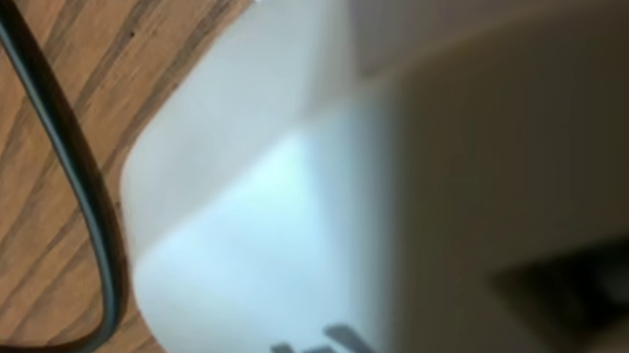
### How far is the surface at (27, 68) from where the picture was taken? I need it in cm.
10.8

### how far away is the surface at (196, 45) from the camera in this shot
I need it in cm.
9.6

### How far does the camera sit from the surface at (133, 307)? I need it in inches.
5.5

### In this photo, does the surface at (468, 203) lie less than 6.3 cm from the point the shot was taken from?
yes

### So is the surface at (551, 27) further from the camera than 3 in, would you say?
no

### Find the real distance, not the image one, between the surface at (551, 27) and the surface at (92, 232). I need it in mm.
112

